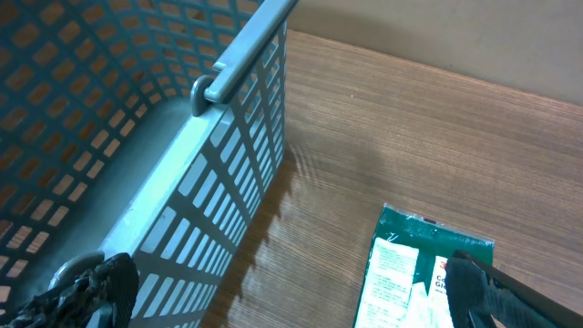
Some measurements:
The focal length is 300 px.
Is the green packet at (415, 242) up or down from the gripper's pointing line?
down
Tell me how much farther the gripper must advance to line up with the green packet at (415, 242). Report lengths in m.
0.210 meters
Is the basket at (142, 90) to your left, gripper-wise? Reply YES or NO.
YES
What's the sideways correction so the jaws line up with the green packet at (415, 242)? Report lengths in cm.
15.0 centimeters right
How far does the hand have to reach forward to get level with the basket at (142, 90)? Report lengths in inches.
14.7 inches
